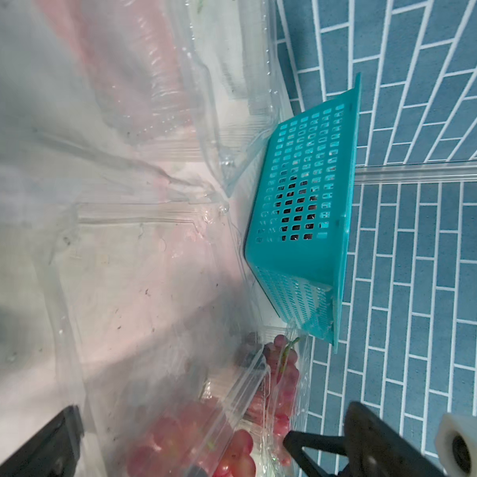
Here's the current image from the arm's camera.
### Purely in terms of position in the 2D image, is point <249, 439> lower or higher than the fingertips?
Lower

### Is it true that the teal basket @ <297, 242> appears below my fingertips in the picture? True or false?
False

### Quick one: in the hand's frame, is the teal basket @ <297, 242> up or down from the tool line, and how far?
Down by 23 mm

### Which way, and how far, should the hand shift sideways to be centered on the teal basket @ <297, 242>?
Right by 83 mm

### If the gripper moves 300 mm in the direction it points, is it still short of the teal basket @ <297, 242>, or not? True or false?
False

